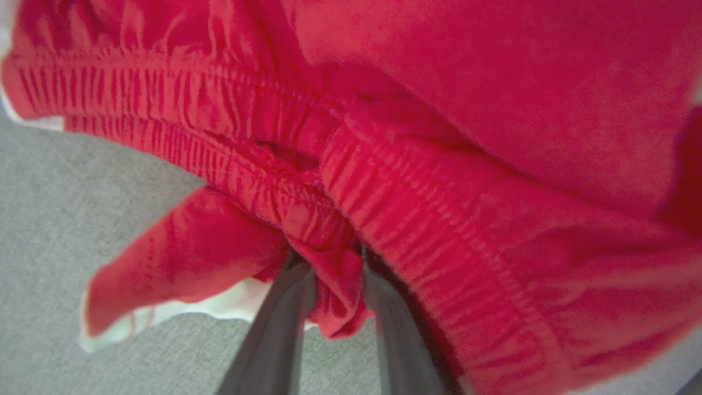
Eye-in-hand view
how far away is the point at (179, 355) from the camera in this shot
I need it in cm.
I'd say 10.6 centimetres.
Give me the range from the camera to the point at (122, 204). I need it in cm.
The depth is 9.9 centimetres.
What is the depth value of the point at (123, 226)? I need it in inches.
4.0 inches from the camera.
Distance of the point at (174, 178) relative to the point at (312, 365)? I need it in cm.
The distance is about 8.8 centimetres.
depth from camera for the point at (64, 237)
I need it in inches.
Roughly 4.1 inches from the viewpoint.
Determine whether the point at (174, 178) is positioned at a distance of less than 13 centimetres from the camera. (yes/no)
Yes
